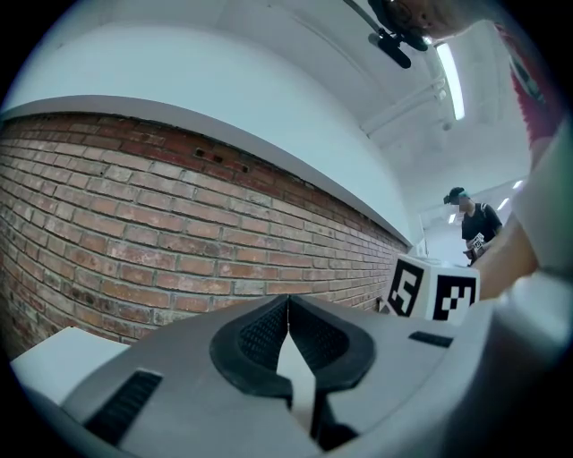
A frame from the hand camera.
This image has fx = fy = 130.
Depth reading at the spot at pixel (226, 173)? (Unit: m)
0.491 m

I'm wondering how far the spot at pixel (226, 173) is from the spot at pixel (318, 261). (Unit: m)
0.590 m

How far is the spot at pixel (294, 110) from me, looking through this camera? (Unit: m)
0.640 m

